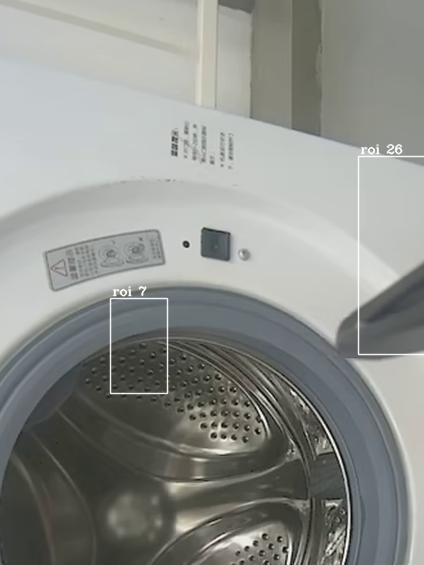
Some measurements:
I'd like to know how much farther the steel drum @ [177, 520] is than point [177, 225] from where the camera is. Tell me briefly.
By about 266 mm.
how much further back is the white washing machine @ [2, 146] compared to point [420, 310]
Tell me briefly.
About 378 mm further away.
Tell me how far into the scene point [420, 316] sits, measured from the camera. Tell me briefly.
Somewhere near 84 mm.
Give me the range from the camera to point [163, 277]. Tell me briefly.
485 mm.
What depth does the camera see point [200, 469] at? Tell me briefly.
It's 787 mm away.
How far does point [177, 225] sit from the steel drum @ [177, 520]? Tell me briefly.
Estimated: 425 mm.
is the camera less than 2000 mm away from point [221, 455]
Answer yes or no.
Yes.
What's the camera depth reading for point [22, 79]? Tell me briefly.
Roughly 482 mm.
